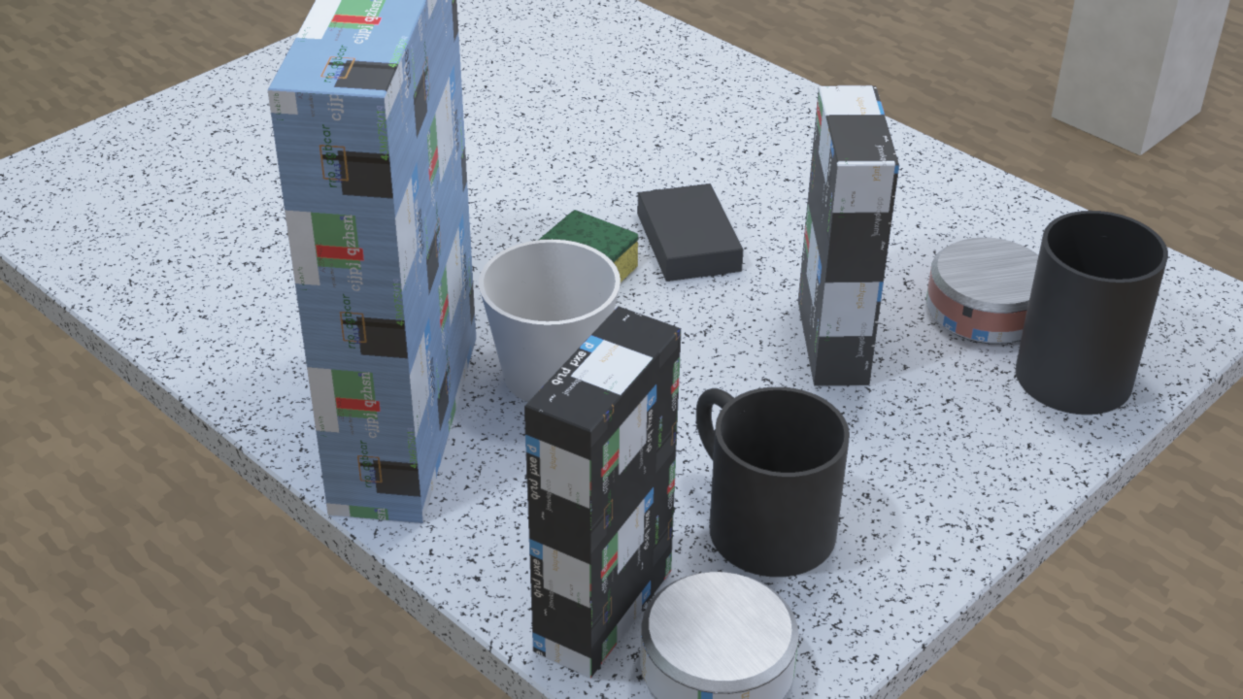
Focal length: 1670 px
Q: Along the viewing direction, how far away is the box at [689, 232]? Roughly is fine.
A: Its depth is about 121 centimetres.
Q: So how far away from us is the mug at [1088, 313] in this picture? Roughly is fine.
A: I'd estimate 104 centimetres.
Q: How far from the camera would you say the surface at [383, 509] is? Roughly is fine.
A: Approximately 100 centimetres.
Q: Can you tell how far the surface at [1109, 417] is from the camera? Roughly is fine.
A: 109 centimetres from the camera.
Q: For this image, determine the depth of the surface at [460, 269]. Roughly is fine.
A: Around 106 centimetres.
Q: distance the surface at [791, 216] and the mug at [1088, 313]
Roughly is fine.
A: The distance is about 28 centimetres.
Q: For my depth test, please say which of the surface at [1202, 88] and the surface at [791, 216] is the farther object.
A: The surface at [1202, 88] is farther.
